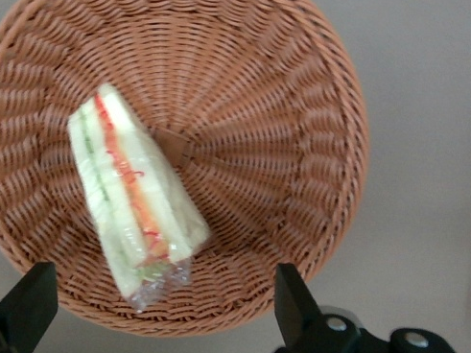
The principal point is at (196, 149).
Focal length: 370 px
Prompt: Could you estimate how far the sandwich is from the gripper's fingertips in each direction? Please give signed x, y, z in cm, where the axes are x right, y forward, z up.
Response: (-2.6, 6.6, 2.1)

